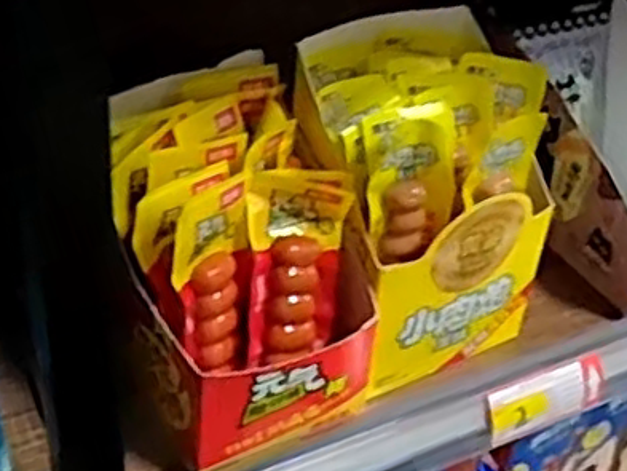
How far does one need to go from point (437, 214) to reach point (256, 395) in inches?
5.71

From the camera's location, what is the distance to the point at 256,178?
1.652 feet

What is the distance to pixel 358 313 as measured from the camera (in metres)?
0.56

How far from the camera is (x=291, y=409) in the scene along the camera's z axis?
0.53 meters

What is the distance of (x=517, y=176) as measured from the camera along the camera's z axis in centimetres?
54.0

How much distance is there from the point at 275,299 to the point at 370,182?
0.08 meters

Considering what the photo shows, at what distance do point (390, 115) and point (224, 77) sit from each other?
100 mm

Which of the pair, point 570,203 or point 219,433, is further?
point 570,203

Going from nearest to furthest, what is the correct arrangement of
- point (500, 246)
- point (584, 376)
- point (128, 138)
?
point (128, 138) < point (500, 246) < point (584, 376)

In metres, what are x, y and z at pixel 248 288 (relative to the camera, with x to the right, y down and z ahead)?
(-0.035, 0.028, 0.502)

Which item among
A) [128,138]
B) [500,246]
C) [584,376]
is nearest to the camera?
[128,138]

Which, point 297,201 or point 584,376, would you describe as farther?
point 584,376

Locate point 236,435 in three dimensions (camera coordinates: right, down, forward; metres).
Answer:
(-0.042, 0.109, 0.515)

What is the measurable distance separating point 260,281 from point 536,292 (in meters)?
0.26

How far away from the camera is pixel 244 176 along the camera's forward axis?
486 mm

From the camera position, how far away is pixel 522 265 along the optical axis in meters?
0.60

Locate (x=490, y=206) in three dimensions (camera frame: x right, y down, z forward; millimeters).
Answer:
(98, -16, 529)

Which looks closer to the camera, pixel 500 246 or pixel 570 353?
pixel 500 246

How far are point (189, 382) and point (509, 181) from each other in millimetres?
210

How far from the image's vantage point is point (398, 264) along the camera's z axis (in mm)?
528

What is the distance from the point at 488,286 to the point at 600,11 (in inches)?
12.15

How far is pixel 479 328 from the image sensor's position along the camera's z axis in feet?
2.01

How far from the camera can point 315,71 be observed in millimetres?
567
